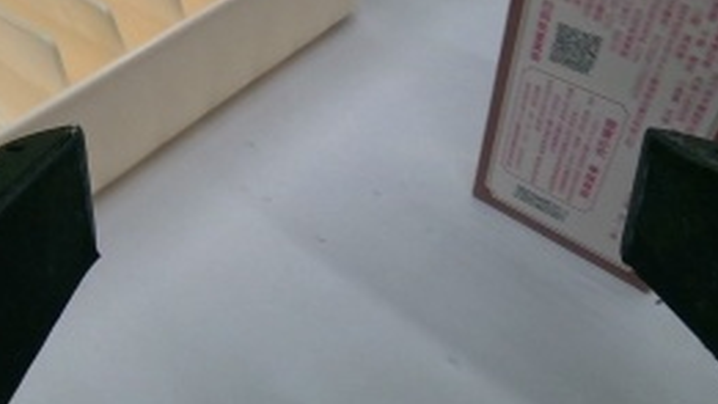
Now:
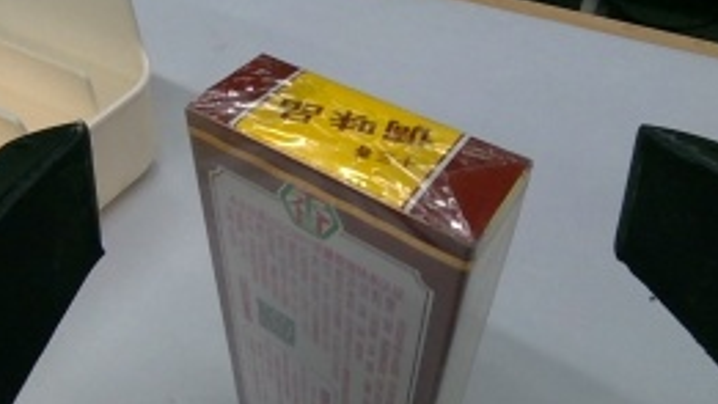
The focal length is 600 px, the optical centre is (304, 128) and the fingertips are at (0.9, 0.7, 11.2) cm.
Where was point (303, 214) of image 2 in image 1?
out of view
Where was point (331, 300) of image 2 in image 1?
out of view
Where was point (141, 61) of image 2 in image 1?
out of view
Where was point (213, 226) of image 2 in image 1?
out of view
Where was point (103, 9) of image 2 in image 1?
out of view
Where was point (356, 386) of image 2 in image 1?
[661, 97]
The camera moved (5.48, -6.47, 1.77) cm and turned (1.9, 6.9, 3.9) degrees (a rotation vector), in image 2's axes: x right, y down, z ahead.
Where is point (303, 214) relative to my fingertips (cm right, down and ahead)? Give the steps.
In image 1: out of view, so can't triangulate
Estimated depth: about 10.9 cm
Right of the camera = (x - centre x) * depth / focal length = (303 - 304) * 10.9 / 600 = 0.0 cm
Down from the camera = (y - centre y) * depth / focal length = (214 - 128) * 10.9 / 600 = 1.6 cm
From the fingertips = (right, down, depth) - fingertips = (0.0, 1.6, 10.9) - (0.9, 0.7, 11.2) = (-0.9, 0.9, -0.3) cm
Between the fingers? yes
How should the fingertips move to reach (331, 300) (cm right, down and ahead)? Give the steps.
In image 1: out of view, so can't triangulate
Estimated depth: about 11.9 cm
Right of the camera = (x - centre x) * depth / focal length = (331 - 304) * 11.9 / 600 = 0.5 cm
Down from the camera = (y - centre y) * depth / focal length = (300 - 128) * 11.9 / 600 = 3.4 cm
From the fingertips = (right, down, depth) - fingertips = (0.5, 3.4, 11.9) - (0.9, 0.7, 11.2) = (-0.4, 2.7, 0.7) cm
Between the fingers? no
